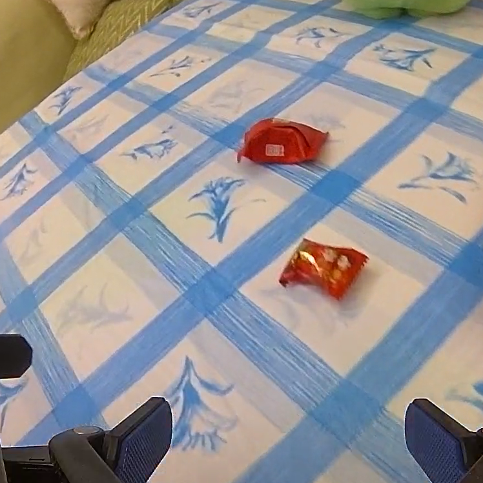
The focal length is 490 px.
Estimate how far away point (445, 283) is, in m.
0.263
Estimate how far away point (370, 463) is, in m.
0.216
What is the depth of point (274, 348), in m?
0.266
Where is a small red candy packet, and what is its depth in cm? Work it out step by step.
Position in the image: (330, 268)
Endpoints: (289, 260), (356, 277)
Apparent size = √((356 - 289)² + (277 - 260)²) = 69 px
Actual size ≈ 4.0 cm
Depth = focal length · actual size / apparent size = 490 · 4.0 / 69 = 28.4 cm
